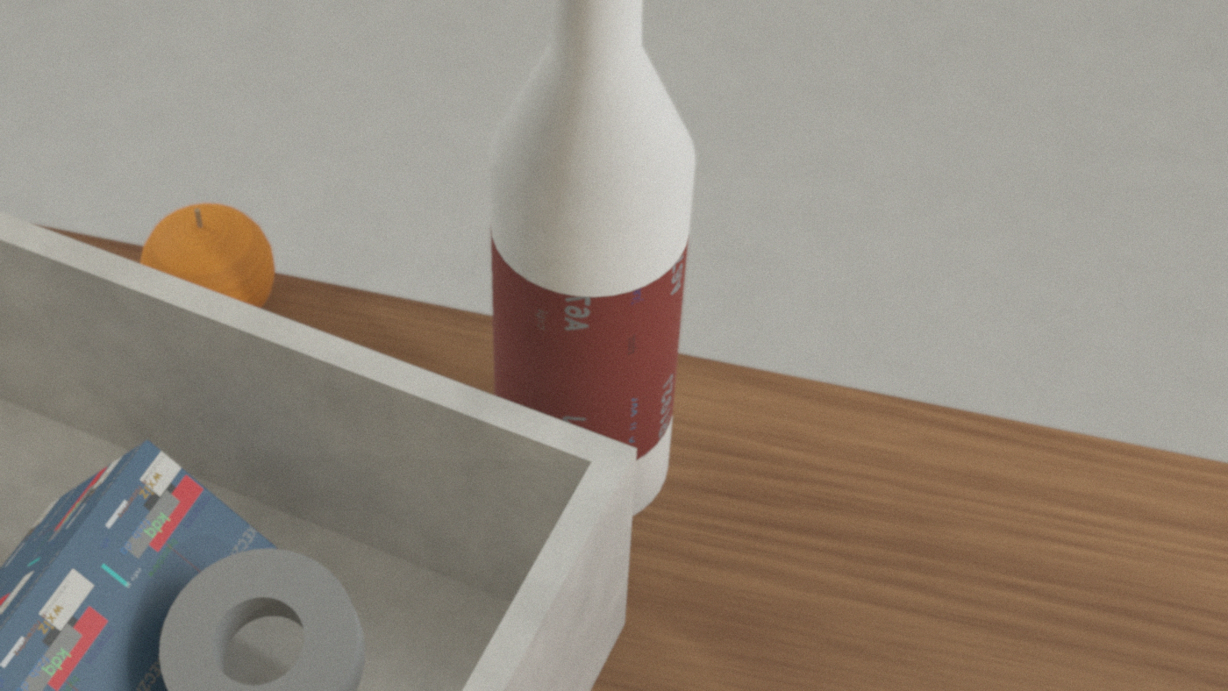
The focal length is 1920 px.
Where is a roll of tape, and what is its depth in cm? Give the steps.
Pixel: (253, 597)
Endpoints: (166, 619), (358, 619)
Apparent size = 358 - 166 = 192 px
True size: about 6.7 cm
Depth = focal length * true size / apparent size = 1920 * 6.7 / 192 = 67.0 cm
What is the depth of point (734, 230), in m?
2.236
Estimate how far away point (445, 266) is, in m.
2.184
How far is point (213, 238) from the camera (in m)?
0.854
